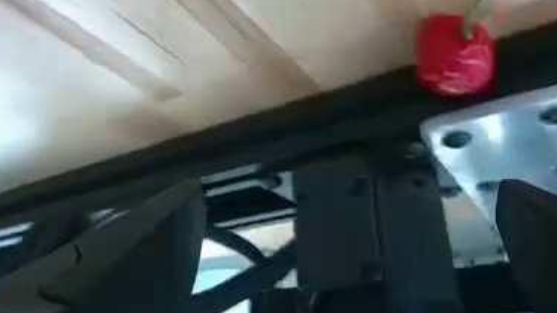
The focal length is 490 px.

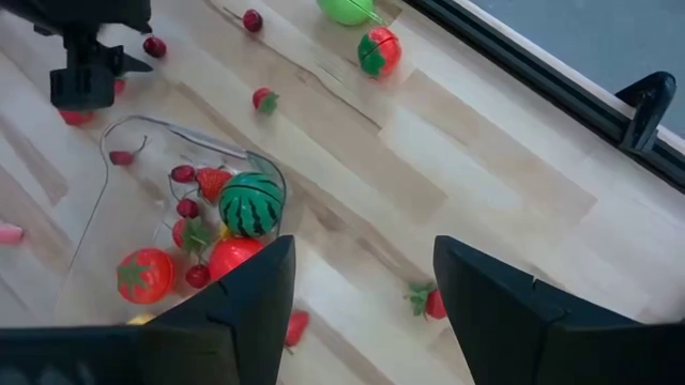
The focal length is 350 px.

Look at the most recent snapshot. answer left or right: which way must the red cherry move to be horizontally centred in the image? right
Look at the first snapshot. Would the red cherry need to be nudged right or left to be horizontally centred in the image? left
